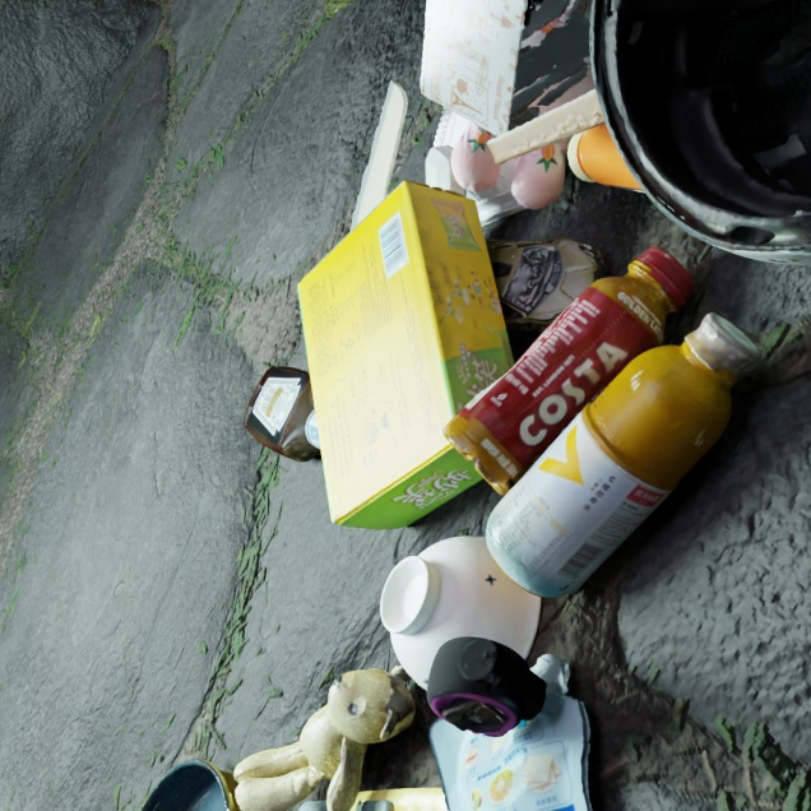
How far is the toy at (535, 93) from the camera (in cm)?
87.8
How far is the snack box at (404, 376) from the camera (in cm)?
85.6
